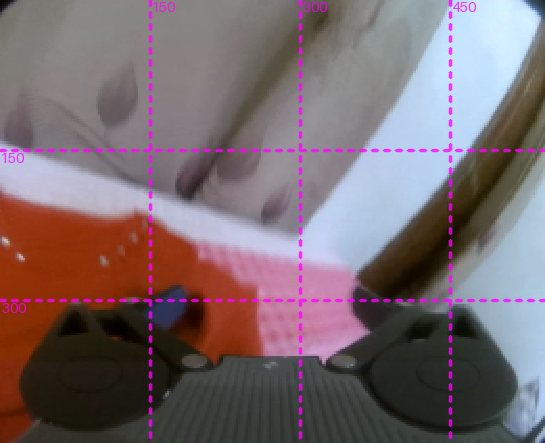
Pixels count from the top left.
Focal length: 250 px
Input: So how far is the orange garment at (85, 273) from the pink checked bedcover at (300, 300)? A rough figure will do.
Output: 26 cm
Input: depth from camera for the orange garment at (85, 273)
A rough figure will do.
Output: 16 cm
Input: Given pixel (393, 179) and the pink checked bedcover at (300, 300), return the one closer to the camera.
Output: The pink checked bedcover at (300, 300)
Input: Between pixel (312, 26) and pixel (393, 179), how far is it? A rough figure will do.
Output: 38 cm
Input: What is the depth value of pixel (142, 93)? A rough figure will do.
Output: 25 cm
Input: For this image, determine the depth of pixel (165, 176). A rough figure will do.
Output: 33 cm
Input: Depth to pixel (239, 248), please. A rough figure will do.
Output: 35 cm
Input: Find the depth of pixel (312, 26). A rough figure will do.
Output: 25 cm
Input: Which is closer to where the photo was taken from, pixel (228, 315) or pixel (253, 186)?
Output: Pixel (228, 315)
